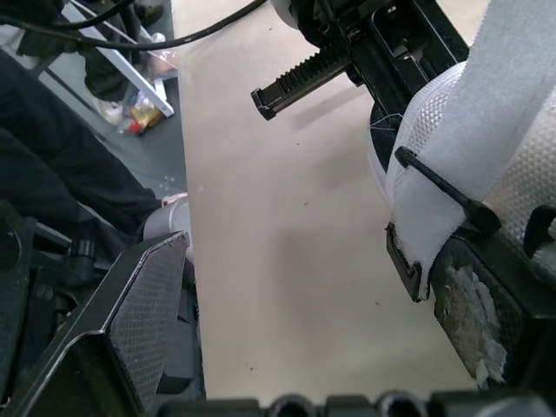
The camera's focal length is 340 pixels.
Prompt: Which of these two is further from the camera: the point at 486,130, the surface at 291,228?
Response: the surface at 291,228

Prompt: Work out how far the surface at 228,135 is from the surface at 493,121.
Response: roughly 0.17 m

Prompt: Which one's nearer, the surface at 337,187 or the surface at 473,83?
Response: the surface at 473,83

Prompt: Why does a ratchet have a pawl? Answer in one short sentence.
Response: The pawl catches the teeth so that the ratchet can move in only one direction.

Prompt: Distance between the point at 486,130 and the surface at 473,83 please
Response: roughly 0.01 m

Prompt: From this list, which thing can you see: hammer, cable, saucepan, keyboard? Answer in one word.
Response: Cable

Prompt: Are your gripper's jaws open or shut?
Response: Your gripper's jaws are open, with a wide gap between them.

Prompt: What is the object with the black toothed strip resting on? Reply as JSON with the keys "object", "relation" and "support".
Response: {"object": "object with the black toothed strip", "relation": "on", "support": "pale tabletop"}

